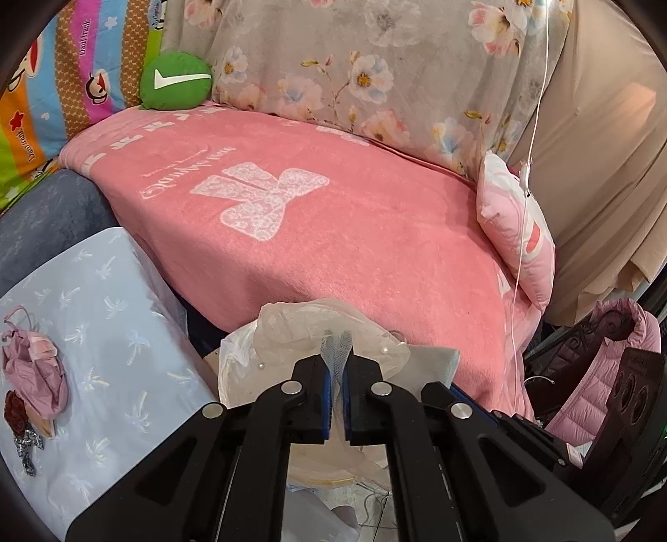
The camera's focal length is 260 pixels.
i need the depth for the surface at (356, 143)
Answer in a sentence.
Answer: Relative to the camera, the surface at (356, 143) sits at a depth of 30.9 inches.
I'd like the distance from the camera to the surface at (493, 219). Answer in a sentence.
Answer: The camera sees the surface at (493, 219) at a depth of 18.9 inches.
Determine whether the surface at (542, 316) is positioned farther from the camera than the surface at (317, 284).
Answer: yes
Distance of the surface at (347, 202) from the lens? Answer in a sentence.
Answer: The camera is separated from the surface at (347, 202) by 20.7 inches.
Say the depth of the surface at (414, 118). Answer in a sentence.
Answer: From the lens, the surface at (414, 118) is about 27.7 inches away.
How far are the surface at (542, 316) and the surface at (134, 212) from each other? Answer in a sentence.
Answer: The distance separating the surface at (542, 316) and the surface at (134, 212) is roughly 57.3 inches.
